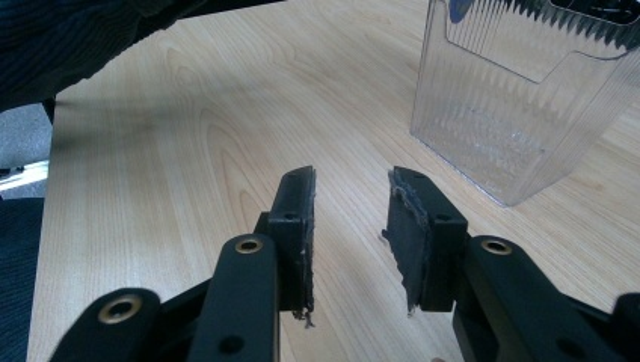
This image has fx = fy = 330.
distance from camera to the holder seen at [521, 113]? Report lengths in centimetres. 17.9cm
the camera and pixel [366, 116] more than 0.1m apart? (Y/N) Y
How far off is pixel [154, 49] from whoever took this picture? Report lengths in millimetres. 396mm
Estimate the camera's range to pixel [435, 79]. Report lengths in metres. 0.224m
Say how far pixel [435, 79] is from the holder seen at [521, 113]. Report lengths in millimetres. 64mm
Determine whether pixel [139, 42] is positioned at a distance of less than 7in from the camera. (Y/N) N
